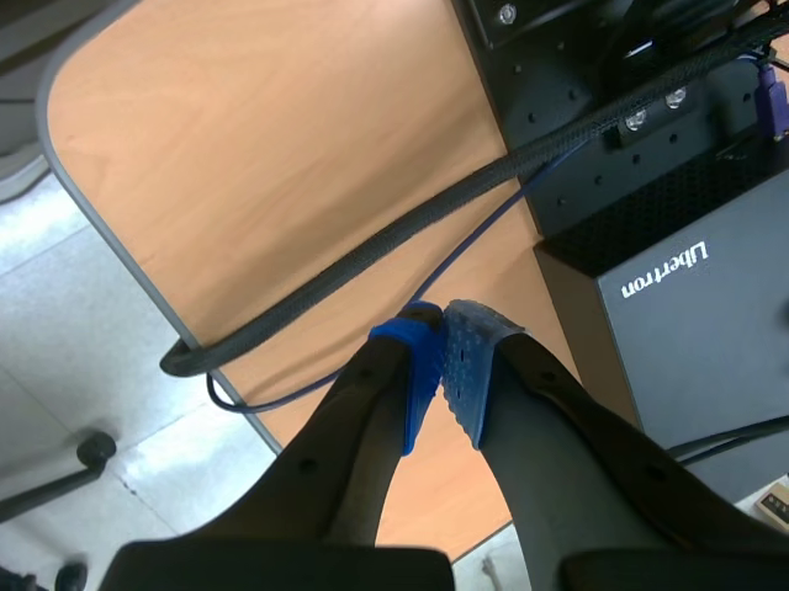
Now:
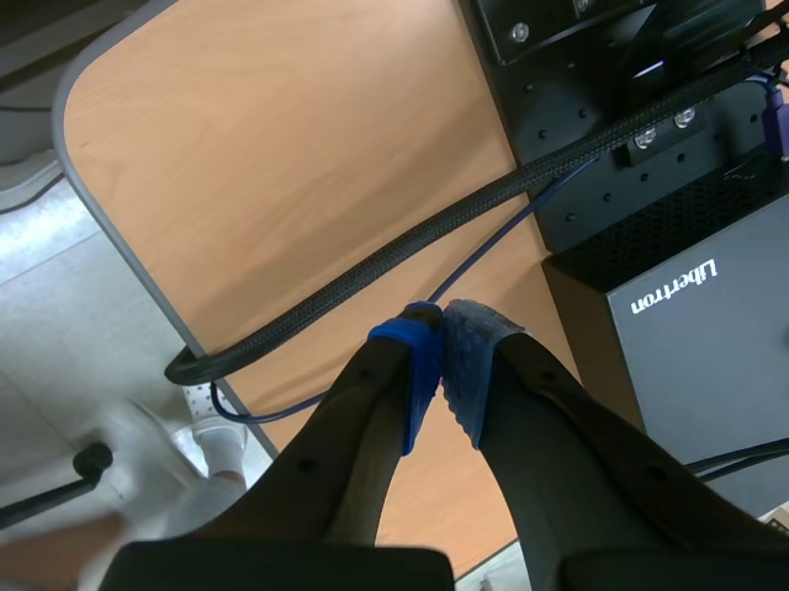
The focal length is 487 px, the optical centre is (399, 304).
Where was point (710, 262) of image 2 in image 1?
[701, 245]
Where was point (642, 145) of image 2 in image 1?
[633, 127]
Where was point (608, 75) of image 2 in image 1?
[598, 56]
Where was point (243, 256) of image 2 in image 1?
[234, 247]
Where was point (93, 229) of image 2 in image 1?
[85, 221]
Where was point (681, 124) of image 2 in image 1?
[672, 105]
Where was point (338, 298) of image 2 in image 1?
[330, 287]
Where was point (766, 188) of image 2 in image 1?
[757, 169]
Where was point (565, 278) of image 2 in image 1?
[556, 263]
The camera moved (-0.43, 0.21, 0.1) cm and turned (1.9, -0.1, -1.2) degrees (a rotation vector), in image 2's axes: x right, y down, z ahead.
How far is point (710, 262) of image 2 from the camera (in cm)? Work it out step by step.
In image 1: (701, 245)
Lens distortion: small
With the camera's turn undone = (701, 245) rotated by (-1.9, 0.1, 1.2) degrees = (702, 268)
Parallax in x = 702 - 710 = -8 px, too small to triangulate
Depth by eye ≈ 28.1 cm
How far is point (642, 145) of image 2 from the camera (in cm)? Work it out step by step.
In image 1: (633, 127)
Lens distortion: small
With the camera's turn undone = (633, 127) rotated by (-1.9, 0.1, 1.2) degrees = (635, 150)
Parallax in x = 635 - 642 = -7 px, too small to triangulate
Depth by eye ≈ 31.3 cm
